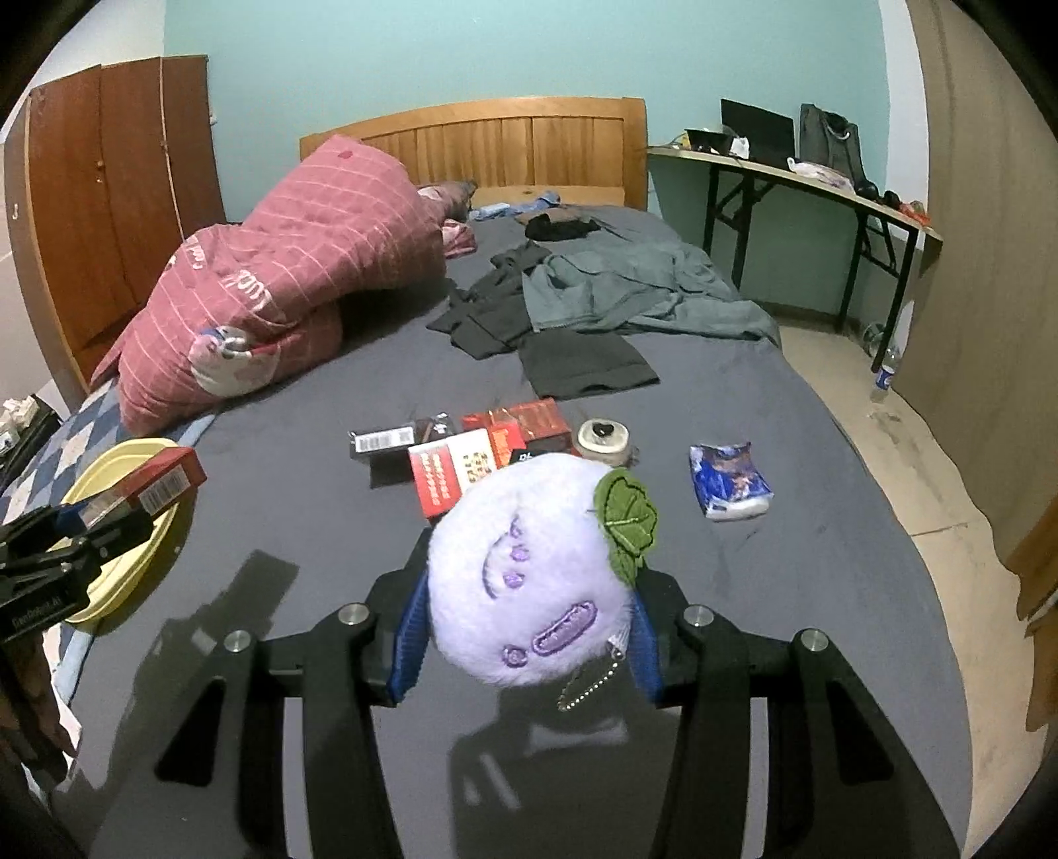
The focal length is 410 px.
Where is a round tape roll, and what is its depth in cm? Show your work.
Position in the image: (602, 438)
Edges: (575, 432), (632, 448)
Span in the image = √((632 - 575)² + (448 - 432)²) = 59 px
Real span ≈ 4.9 cm
Distance from the camera = focal length × real span / span in the image = 410 × 4.9 / 59 = 34.1 cm
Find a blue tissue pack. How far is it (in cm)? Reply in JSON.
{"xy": [727, 483], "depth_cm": 28.4}
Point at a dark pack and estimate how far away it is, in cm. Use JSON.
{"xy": [384, 440], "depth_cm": 31.6}
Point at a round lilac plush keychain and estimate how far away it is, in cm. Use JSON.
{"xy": [529, 575], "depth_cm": 8.2}
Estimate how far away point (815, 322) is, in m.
1.60
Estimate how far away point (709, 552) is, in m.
0.26
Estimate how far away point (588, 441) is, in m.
0.33
